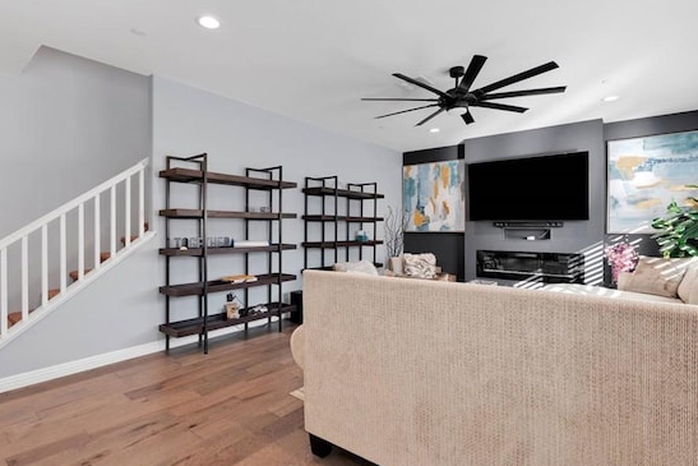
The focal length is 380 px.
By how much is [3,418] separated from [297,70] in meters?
3.22

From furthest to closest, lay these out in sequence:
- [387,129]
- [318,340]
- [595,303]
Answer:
[387,129] → [318,340] → [595,303]

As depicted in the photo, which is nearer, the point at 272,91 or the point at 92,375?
the point at 92,375

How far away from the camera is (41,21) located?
8.24 ft

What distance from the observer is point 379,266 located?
6.08m

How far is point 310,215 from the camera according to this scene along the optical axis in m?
5.07

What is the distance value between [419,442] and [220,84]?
3.52m

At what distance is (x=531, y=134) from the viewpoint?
18.2 feet

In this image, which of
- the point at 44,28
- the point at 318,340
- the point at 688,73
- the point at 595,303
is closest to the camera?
the point at 595,303

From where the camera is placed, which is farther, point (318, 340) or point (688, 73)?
point (688, 73)

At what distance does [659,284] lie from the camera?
368cm

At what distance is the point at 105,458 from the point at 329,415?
3.76ft

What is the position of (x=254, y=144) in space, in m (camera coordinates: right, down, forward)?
(-1.09, -1.02, 4.35)

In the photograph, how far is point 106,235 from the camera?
4.18m

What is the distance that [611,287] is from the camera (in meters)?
4.97

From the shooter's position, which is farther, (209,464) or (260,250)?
(260,250)

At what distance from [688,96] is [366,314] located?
4.70 m

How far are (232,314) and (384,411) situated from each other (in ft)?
8.55

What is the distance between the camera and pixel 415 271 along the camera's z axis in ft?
18.8

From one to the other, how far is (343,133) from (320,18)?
3065 millimetres

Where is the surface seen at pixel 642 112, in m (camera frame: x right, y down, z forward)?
(3.57, -1.46, 4.67)

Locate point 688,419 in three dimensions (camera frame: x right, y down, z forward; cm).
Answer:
(89, 49, 102)

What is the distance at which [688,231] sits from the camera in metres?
4.32
